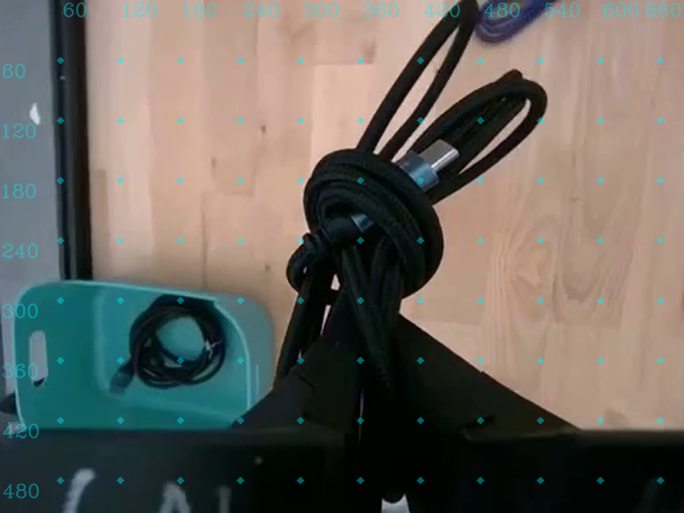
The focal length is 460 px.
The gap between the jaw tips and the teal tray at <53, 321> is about 364 millimeters.
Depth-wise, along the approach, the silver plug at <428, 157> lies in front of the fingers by 22 millimeters.
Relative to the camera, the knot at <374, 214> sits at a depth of 103 millimeters.
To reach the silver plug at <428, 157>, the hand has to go right.
